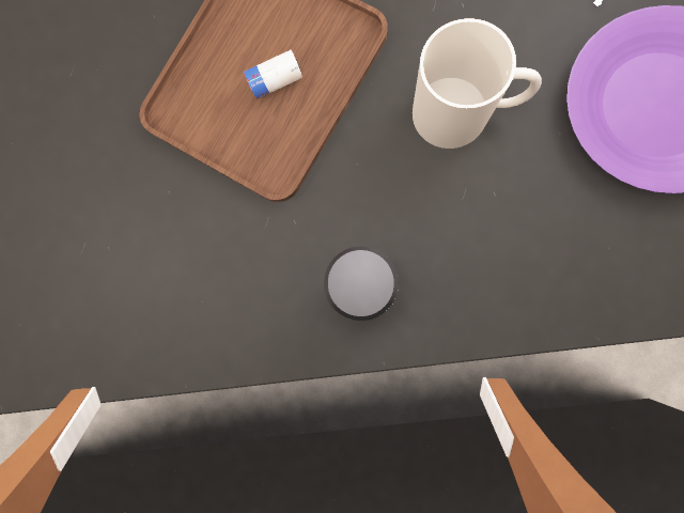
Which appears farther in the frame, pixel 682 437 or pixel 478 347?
pixel 682 437

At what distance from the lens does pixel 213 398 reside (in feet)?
3.639

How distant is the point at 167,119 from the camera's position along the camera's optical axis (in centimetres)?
54.1

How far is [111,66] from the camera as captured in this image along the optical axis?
1.833 ft

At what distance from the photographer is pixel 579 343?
0.474 m

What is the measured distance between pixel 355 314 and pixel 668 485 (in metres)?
0.566

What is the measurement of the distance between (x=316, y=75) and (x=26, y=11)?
1.336ft

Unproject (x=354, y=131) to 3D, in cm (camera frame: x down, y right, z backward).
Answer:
(-14.9, 1.5, -52.0)

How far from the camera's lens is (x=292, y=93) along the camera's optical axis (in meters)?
0.529

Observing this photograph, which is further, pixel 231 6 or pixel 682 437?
pixel 682 437

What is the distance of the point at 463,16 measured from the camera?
52.2cm

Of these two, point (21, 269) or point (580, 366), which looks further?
point (580, 366)

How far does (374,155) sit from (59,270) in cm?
41.3

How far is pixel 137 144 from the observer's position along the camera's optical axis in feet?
1.788

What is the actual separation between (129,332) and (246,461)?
0.538 meters

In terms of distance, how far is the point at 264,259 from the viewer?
1.692 ft

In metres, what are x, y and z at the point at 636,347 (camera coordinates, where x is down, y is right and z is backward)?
(0.216, 0.696, -1.027)
